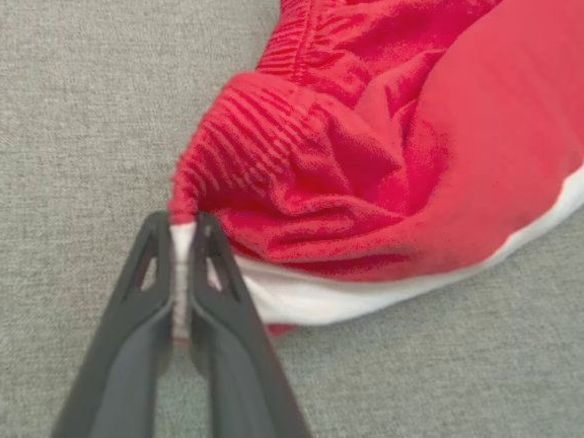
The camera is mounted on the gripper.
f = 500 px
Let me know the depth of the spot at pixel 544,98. 19.4 centimeters
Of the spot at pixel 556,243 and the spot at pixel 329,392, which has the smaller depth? the spot at pixel 329,392
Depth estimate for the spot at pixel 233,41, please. 21.0 centimeters
